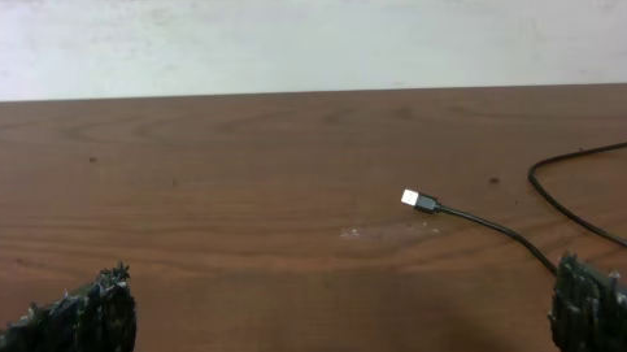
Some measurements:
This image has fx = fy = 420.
Prompt: Report the depth value at point <109, 220>.
Options: 15.6 inches | 9.8 inches
Response: 15.6 inches

Prompt: Report the depth value at point <543, 137>.
Options: 18.4 inches | 12.3 inches
Response: 18.4 inches

Prompt: Report the depth value at point <182, 165>.
Options: 35.6 inches | 69.1 inches | 18.4 inches
Response: 18.4 inches

Prompt: Report the depth value at point <606, 52>.
Options: 15.1 inches | 22.5 inches
Response: 22.5 inches

Prompt: Report the depth value at point <308, 225>.
Options: 14.7 inches | 44.1 inches | 25.4 inches | 76.5 inches
Response: 14.7 inches

Prompt: Report the depth value at point <273, 33>.
Options: 34.4 inches | 22.4 inches
Response: 22.4 inches

Prompt: What's the depth to point <452, 291>?
Options: 18.5 inches | 11.9 inches
Response: 11.9 inches

